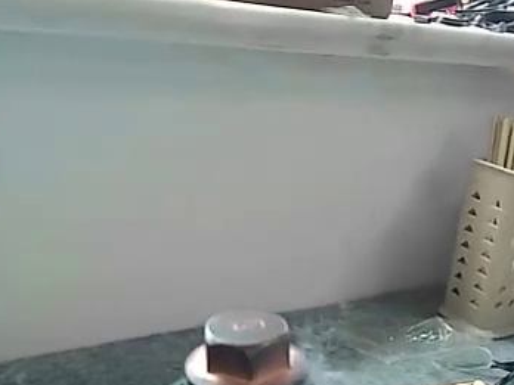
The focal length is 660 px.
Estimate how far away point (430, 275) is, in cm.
72.7
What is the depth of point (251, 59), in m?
0.520
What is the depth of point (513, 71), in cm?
66.9
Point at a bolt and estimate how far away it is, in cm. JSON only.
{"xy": [245, 342], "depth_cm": 12.0}
